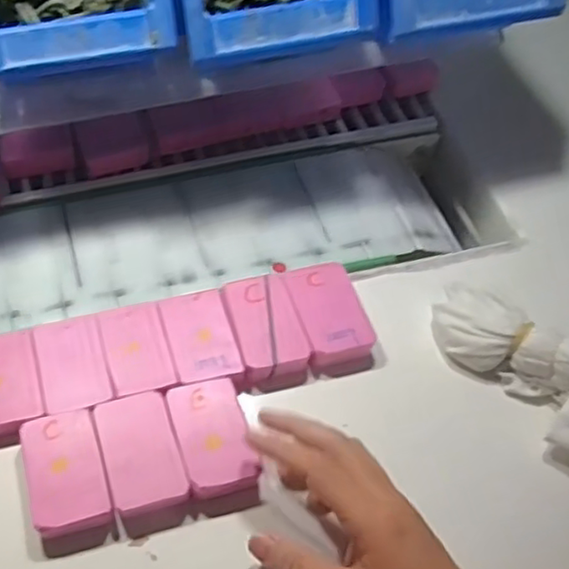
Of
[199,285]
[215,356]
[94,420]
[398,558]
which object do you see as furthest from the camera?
[199,285]

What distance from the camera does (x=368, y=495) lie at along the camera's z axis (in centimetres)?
33.6

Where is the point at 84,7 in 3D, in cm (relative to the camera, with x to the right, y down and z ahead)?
(-12.9, -17.4, 40.8)

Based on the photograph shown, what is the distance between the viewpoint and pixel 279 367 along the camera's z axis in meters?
0.423

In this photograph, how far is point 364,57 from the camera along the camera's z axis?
481 millimetres

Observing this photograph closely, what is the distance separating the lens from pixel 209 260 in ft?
1.577

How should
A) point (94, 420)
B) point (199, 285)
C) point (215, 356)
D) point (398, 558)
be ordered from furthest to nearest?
point (199, 285), point (215, 356), point (94, 420), point (398, 558)

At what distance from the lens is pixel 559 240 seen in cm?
54.8

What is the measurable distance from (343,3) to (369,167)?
5.92 inches

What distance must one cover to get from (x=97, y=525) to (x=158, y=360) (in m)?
0.112

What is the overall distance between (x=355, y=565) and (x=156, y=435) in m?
0.136

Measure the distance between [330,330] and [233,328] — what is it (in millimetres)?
65

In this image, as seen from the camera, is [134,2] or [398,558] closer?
[398,558]

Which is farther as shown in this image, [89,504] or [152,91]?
[152,91]

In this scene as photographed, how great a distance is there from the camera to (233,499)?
0.379m

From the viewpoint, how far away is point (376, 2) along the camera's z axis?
1.428 feet

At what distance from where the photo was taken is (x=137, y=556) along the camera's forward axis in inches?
13.81

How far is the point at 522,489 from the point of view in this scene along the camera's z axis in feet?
1.540

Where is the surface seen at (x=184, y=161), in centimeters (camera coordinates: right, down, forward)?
(-8.7, -10.2, 54.2)

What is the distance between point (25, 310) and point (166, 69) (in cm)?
19.2

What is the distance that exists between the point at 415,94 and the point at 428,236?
0.165 metres

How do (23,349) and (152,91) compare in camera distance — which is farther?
(152,91)

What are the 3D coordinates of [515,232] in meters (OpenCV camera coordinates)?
(0.176, -0.037, 0.548)
